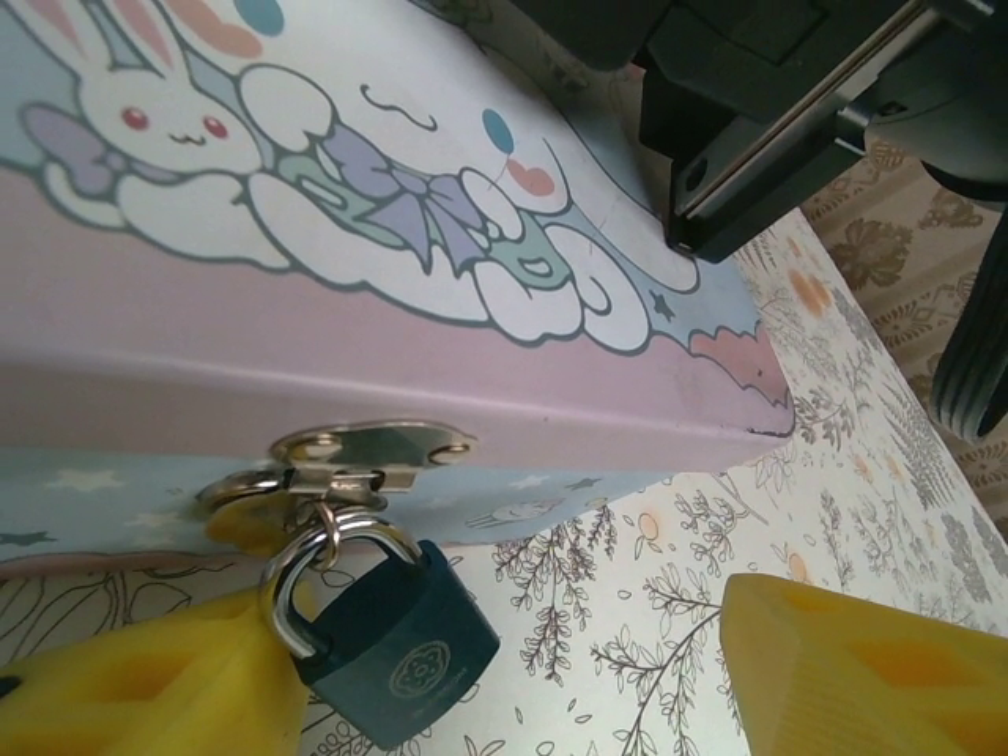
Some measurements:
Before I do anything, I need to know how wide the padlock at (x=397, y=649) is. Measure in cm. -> Best guess: 2.3 centimeters.
